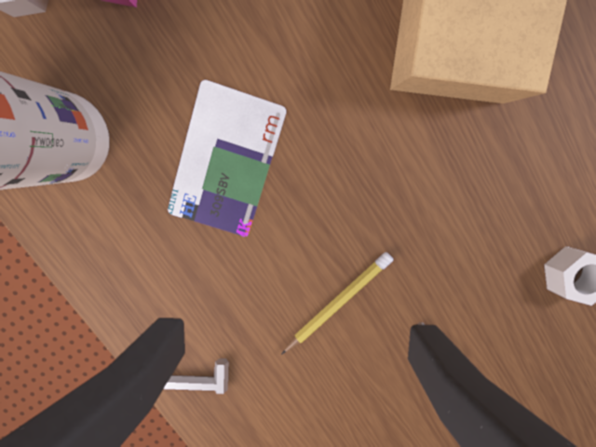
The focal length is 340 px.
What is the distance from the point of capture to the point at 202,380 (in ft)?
0.787

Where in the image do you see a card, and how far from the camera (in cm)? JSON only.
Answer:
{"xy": [225, 158], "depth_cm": 21.7}

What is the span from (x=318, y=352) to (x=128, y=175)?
175 mm

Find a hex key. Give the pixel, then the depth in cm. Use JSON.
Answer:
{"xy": [203, 381], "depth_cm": 23.9}

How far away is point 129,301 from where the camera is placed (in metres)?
0.234

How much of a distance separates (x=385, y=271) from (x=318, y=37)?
154 millimetres

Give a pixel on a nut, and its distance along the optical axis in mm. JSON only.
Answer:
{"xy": [565, 272], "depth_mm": 222}

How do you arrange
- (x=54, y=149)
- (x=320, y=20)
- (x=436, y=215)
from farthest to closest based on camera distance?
(x=436, y=215)
(x=320, y=20)
(x=54, y=149)

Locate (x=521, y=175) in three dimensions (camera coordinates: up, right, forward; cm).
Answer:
(3.2, 14.7, 22.7)

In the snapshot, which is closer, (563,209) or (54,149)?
(54,149)

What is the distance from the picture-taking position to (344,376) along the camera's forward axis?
9.83 inches

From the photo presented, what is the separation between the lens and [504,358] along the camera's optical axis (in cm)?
25.2

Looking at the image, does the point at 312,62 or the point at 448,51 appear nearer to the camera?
the point at 448,51

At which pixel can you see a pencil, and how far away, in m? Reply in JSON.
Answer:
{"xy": [340, 300], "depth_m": 0.231}

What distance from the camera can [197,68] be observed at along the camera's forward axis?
0.208 m

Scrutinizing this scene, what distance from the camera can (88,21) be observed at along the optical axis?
7.91 inches

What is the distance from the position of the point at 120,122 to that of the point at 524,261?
281mm

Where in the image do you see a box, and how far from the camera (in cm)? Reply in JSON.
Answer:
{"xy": [477, 47], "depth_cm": 17.6}

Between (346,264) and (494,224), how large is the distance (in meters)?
0.103

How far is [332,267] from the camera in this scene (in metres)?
0.234

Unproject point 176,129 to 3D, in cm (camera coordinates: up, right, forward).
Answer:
(5.8, -7.5, 21.4)

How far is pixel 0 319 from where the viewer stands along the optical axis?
3.249ft
